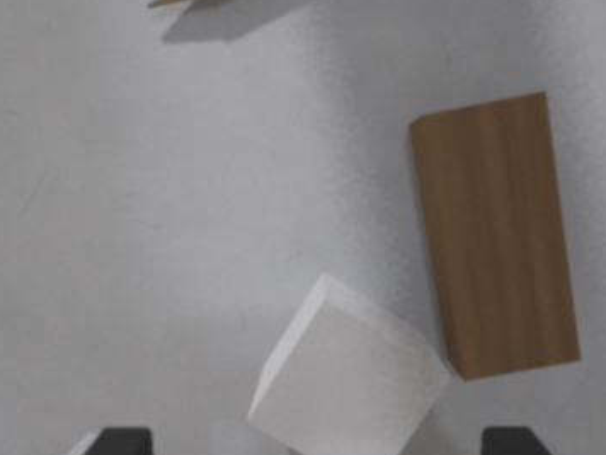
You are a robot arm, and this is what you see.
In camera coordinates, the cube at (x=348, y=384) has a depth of 10.1 cm.
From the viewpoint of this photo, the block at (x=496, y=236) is 11.4 cm away.
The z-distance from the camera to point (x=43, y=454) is 14.0 cm.
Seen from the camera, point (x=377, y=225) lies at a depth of 13.0 cm.
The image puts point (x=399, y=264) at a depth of 13.1 cm.
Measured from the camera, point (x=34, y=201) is 13.4 cm away.
